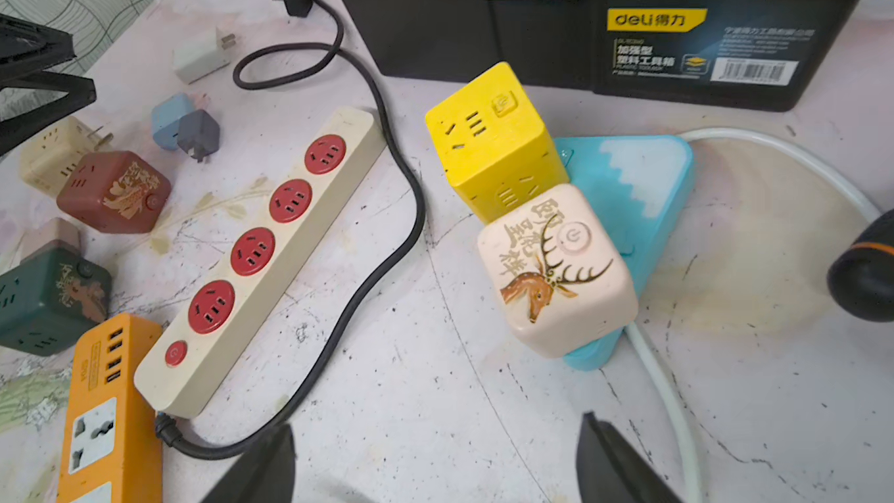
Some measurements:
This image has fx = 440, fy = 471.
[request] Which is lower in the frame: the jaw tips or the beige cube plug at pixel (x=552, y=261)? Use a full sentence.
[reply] The jaw tips are lower in the frame.
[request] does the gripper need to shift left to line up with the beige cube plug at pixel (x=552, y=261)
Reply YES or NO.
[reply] NO
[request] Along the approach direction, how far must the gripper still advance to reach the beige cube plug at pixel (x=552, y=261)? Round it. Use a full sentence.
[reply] In the pointing direction, the distance still to close between the jaws and the beige cube plug at pixel (x=552, y=261) is 10 centimeters.
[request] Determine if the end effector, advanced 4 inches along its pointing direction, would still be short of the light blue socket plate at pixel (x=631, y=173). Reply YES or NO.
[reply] YES
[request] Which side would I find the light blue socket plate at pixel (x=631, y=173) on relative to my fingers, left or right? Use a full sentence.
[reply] Compared with the jaws, the light blue socket plate at pixel (x=631, y=173) is off to the right.
